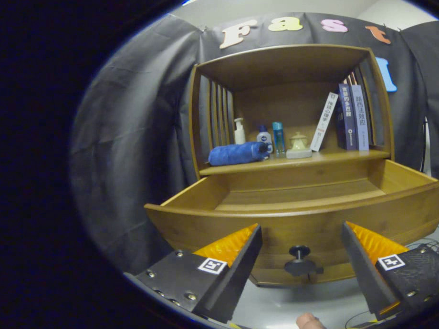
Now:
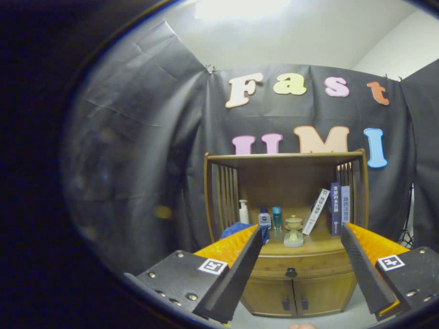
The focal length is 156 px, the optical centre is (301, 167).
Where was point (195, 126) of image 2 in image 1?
[188, 68]
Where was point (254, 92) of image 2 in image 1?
[249, 33]
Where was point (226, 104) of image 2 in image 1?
[220, 46]
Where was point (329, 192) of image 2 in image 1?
[337, 95]
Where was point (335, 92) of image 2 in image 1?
[333, 28]
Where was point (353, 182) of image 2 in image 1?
[365, 86]
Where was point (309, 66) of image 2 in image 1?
[304, 13]
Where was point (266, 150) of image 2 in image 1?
hidden
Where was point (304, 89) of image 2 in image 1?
[300, 26]
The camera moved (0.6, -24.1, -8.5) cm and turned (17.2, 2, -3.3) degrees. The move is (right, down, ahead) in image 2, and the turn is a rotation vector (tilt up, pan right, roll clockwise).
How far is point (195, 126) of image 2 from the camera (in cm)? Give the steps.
In image 1: (188, 68)
Lens distortion: too large to triangulate
Estimated depth ≈ 82.5 cm
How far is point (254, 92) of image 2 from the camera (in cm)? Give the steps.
In image 1: (249, 33)
Lens distortion: too large to triangulate
Estimated depth ≈ 98.0 cm
